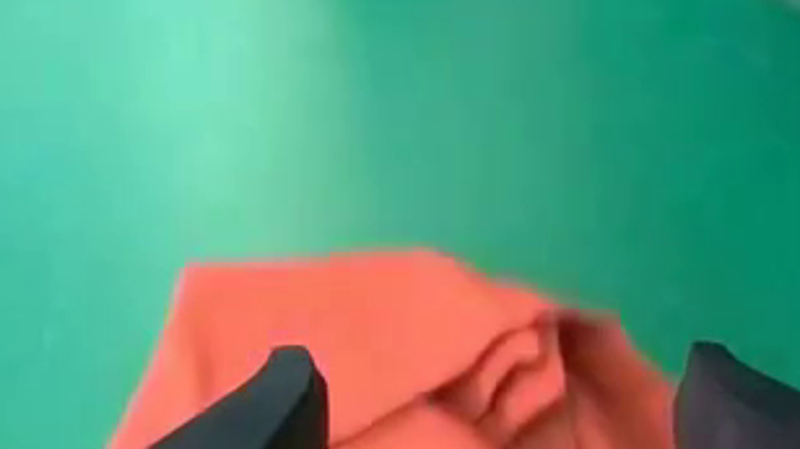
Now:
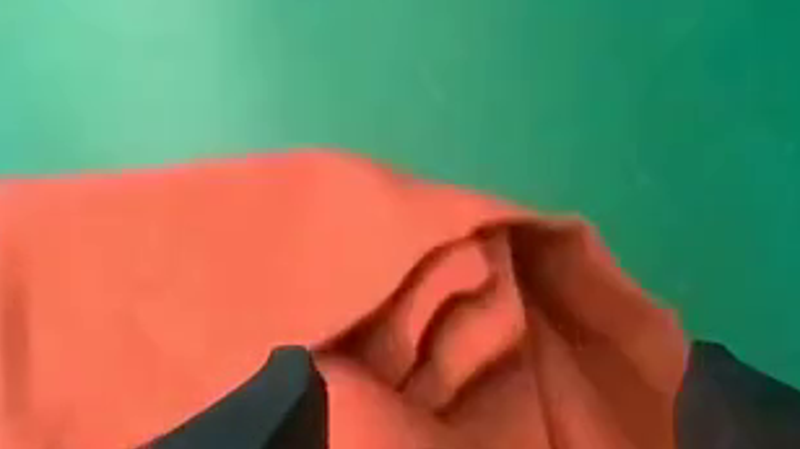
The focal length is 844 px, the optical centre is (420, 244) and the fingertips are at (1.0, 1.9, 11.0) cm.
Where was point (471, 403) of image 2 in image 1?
[527, 441]
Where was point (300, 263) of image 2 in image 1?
[407, 334]
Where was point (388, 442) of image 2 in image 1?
out of view
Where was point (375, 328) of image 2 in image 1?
[461, 384]
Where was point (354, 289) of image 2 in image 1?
[446, 354]
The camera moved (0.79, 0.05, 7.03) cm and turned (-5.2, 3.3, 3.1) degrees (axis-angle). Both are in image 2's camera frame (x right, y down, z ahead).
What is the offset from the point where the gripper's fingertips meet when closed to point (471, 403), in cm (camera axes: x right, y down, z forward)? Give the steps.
Match in image 1: (527, 441)
Lens distortion: small
Without the rotation = (527, 441) rotated by (5.2, -3.3, -3.1) degrees = (485, 356)
Disparity in y = 356 - 403 = -47 px
Pixels from centre = 356 - 244 = 112 px
Depth = (focal length × move down - pixels from centre × move ahead) / disparity = (844 × 0.05 - 112 × 7.03) / (-47) = (42.2 - 787.36) / (-47) = -745.16 / (-47) = 15.9 cm
Right of the camera = (x - centre x) × depth / focal length = (471 - 420) × 15.9 / 844 = 1.0 cm
Down from the camera = (y - centre y) × depth / focal length = (403 - 244) × 15.9 / 844 = 3.0 cm
Offset = (right, down, depth) - fingertips = (1.0, 3.0, 15.9) - (1.0, 1.9, 11.0) = (0.0, 1.1, 4.9) cm
Between the fingers? no
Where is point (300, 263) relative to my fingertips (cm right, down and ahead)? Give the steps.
Match in image 1: (407, 334)
Lens distortion: small
Without the rotation = (407, 334) rotated by (5.2, -3.3, -3.1) degrees = (361, 259)
Disparity in x = 361 - 300 = 61 px
Pixels from centre = 361 - 420 = -59 px
Depth = (focal length × move right - pixels from centre × move ahead) / disparity = (844 × 0.79 - (-59) × 7.03) / 61 = (666.76 - (-414.77)) / 61 = 1081.53 / 61 = 17.7 cm
Right of the camera = (x - centre x) × depth / focal length = (300 - 420) × 17.7 / 844 = -2.5 cm
Down from the camera = (y - centre y) × depth / focal length = (263 - 244) × 17.7 / 844 = 0.4 cm
Offset = (right, down, depth) - fingertips = (-2.5, 0.4, 17.7) - (1.0, 1.9, 11.0) = (-3.5, -1.5, 6.7) cm
Between the fingers? no
